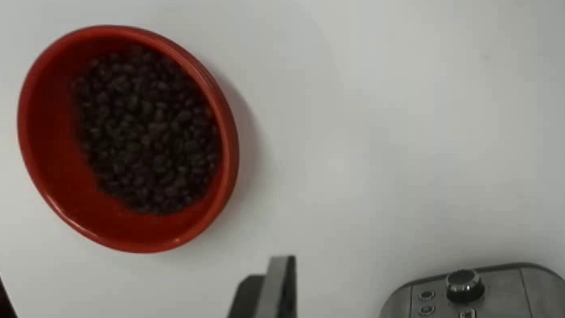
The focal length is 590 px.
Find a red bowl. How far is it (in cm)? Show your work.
Location: (50, 134)
Endpoints: (42, 52), (212, 221)
Apparent span = sqrt((212 - 42)^2 + (221 - 52)^2) = 240 px
Real span ≈ 16.6 cm
Distance = focal length * real span / apparent span = 590 * 16.6 / 240 = 40.8 cm
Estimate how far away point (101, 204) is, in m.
0.47
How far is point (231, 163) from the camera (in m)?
0.42
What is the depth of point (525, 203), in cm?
44.5
